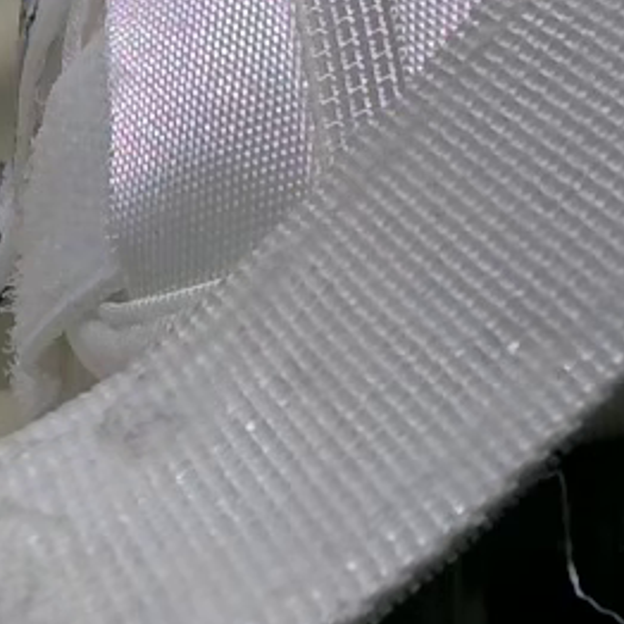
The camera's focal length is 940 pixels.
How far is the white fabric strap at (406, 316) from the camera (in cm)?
5.9
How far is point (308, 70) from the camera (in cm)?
6.8
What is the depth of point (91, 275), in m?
0.073
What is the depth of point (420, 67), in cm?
6.4
